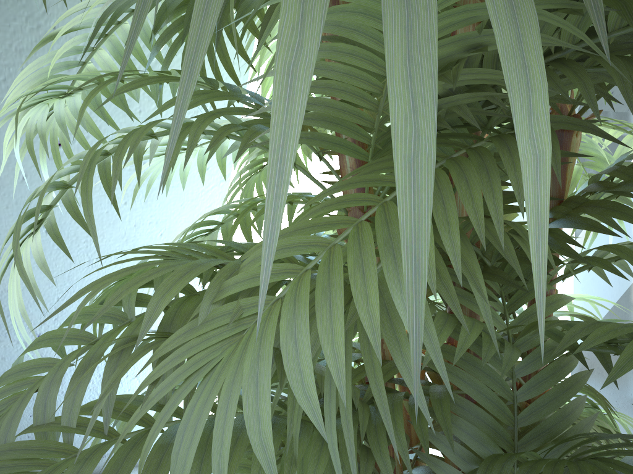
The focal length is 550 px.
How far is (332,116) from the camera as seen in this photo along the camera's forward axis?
392 mm

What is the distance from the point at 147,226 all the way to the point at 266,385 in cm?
127

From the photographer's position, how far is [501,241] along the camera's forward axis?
1.08ft

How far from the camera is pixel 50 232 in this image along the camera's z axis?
505 millimetres

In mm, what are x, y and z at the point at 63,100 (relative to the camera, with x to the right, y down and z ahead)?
(-268, -145, 580)

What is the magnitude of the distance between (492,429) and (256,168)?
1.41 feet

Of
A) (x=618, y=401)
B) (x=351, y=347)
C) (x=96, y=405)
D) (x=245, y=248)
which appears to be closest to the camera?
(x=96, y=405)

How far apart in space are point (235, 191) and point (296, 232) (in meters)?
0.40

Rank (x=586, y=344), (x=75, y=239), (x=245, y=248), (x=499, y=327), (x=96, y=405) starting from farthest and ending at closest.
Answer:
(x=75, y=239) > (x=499, y=327) > (x=245, y=248) > (x=96, y=405) > (x=586, y=344)

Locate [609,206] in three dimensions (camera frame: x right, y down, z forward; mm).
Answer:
(223, -23, 417)

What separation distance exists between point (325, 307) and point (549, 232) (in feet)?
0.89

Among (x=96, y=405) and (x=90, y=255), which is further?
(x=90, y=255)

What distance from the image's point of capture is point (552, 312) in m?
0.47

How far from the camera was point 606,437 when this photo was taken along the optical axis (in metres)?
0.35

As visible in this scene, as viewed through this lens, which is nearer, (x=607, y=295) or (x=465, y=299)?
(x=465, y=299)

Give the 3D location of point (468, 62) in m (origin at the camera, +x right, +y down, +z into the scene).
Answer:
(0.10, -0.12, 0.36)

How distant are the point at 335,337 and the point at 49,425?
21 cm

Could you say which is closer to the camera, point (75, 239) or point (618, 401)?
point (75, 239)

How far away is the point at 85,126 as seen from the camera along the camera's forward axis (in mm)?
639

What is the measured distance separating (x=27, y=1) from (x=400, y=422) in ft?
3.37

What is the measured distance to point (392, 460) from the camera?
0.45m

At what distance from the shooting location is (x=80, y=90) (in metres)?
0.54

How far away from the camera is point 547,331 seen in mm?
425
